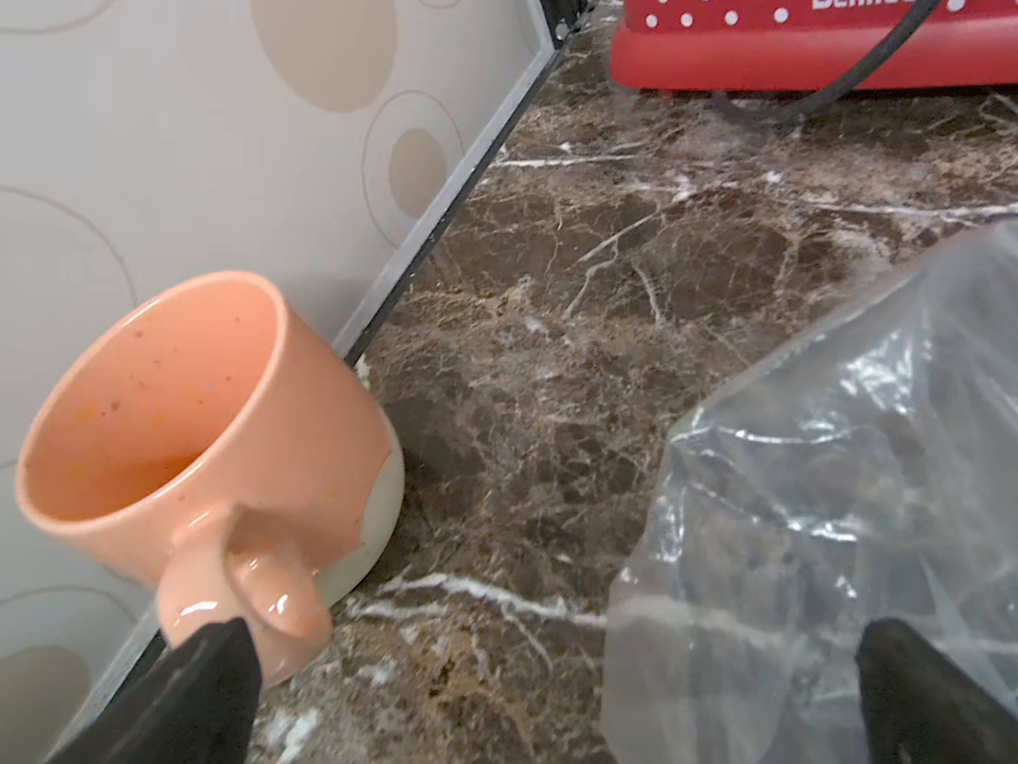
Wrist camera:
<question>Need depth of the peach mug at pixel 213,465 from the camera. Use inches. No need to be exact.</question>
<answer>roughly 6 inches</answer>
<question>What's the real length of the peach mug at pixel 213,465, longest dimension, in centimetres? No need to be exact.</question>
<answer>roughly 12 centimetres</answer>
